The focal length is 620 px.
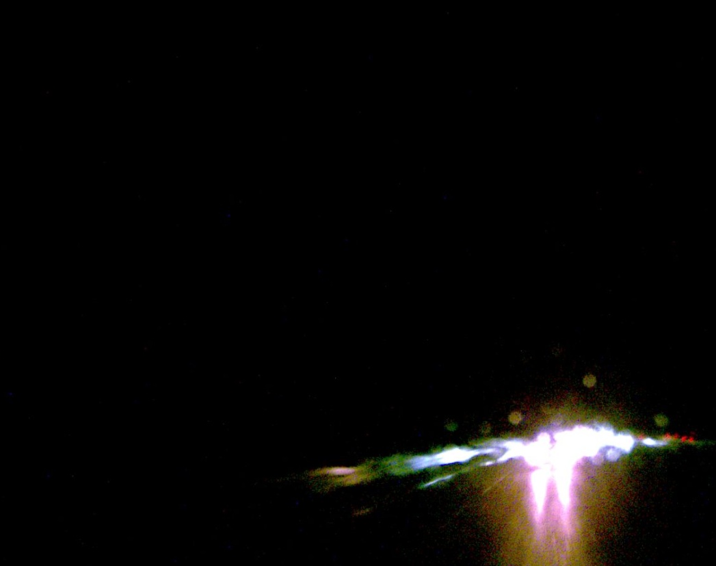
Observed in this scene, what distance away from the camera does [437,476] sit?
81.5ft

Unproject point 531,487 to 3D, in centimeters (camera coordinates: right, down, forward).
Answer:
(522, 629, 1884)

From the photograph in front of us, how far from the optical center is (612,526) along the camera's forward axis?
975 centimetres

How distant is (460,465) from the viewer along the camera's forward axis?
31.9m

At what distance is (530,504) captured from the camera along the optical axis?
548 inches

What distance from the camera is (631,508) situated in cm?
1182

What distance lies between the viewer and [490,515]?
40.3 feet

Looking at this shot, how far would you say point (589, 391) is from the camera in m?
3.05

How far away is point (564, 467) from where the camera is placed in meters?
26.8

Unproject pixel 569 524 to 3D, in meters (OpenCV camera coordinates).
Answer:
(3.64, 4.23, 10.35)

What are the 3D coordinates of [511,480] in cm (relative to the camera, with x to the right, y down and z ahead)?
(528, 698, 2187)

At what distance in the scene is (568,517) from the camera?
36.5ft
